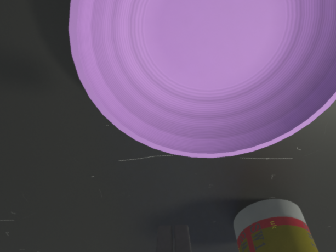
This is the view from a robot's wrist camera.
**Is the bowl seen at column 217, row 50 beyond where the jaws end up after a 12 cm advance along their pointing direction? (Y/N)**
N

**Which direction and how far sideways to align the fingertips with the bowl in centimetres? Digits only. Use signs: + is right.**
2.3

